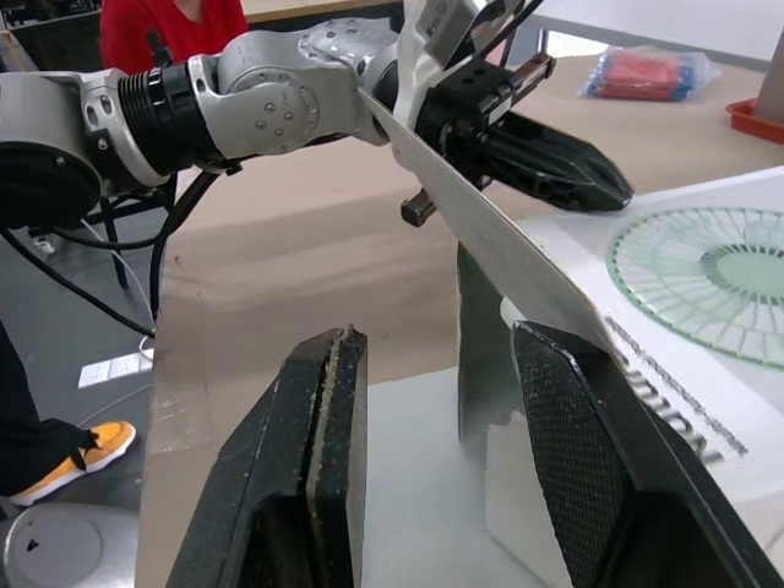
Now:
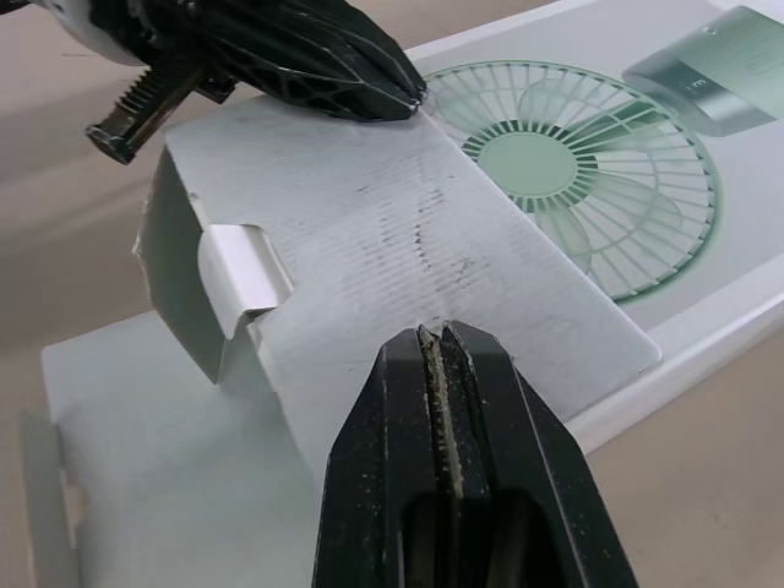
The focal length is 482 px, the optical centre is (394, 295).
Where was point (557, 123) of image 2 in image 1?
[782, 248]
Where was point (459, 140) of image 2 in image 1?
[695, 253]
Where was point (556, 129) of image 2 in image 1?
[781, 252]
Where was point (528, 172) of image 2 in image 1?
[763, 278]
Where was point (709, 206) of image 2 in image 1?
out of view
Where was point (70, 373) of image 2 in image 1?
hidden
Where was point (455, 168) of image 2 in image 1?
[697, 270]
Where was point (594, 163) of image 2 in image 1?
out of view
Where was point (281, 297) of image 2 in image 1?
hidden
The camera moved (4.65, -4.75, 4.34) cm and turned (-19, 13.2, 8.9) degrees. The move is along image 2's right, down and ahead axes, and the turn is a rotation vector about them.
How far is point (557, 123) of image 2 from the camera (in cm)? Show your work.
Match in image 1: (782, 248)
Lens distortion: small
With the camera's turn undone = (782, 248) rotated by (19, -13.2, -8.9) degrees = (631, 43)
Parallax in y = 43 - 123 = -80 px
Pixels from centre = 43 - 295 = -252 px
Depth = (focal length × move down - pixels from centre × move ahead) / parallax = (482 × (-4.75) - (-252) × 4.34) / (-80) = (-2289.5 - (-1093.68)) / (-80) = -1195.82 / (-80) = 14.9 cm
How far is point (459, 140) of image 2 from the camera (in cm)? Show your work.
Match in image 1: (695, 253)
Lens distortion: small
With the camera's turn undone = (695, 253) rotated by (19, -13.2, -8.9) degrees = (557, 56)
Parallax in x = 557 - 459 = 98 px
Pixels from centre = 557 - 394 = 163 px
Depth = (focal length × move right - pixels from centre × move ahead) / parallax = (482 × 4.65 - 163 × 4.34) / 98 = (2241.3 - 707.42) / 98 = 1533.88 / 98 = 15.7 cm
